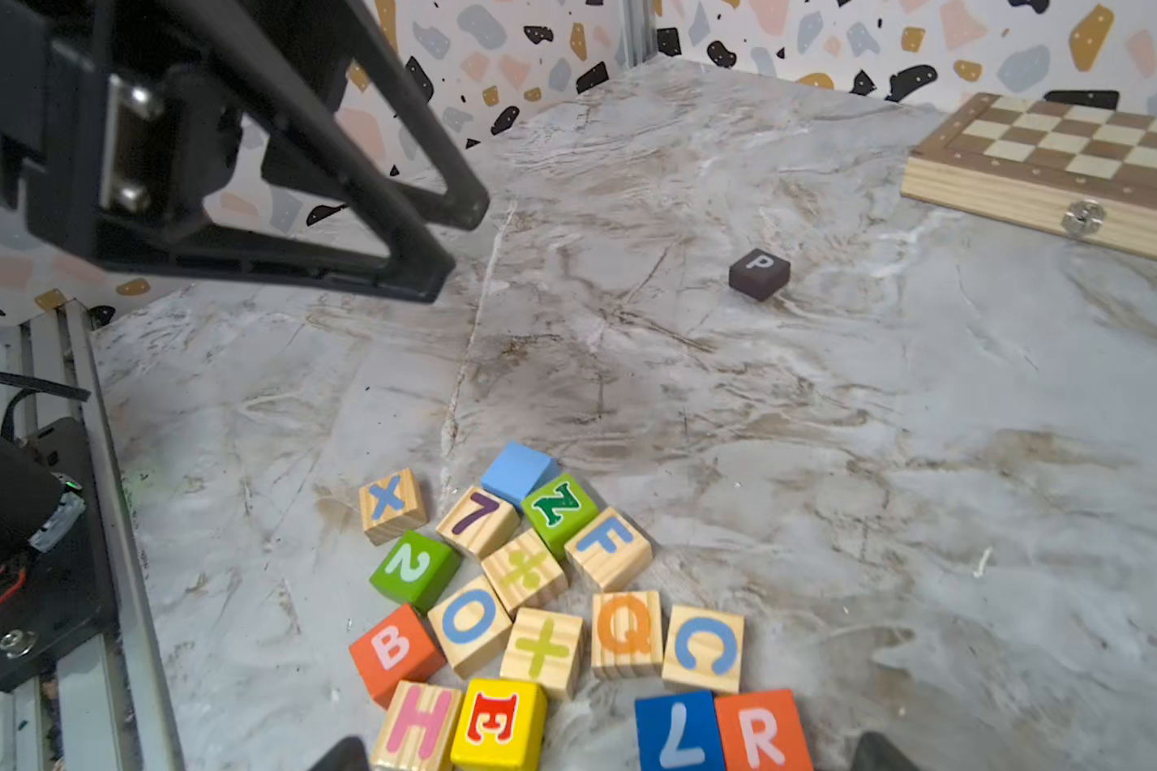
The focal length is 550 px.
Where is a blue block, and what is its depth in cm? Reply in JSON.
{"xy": [674, 724], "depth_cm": 20.1}
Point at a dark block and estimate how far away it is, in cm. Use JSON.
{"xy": [761, 271], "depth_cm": 36.6}
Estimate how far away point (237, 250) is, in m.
0.135
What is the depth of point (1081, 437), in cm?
26.9
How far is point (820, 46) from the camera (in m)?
0.599
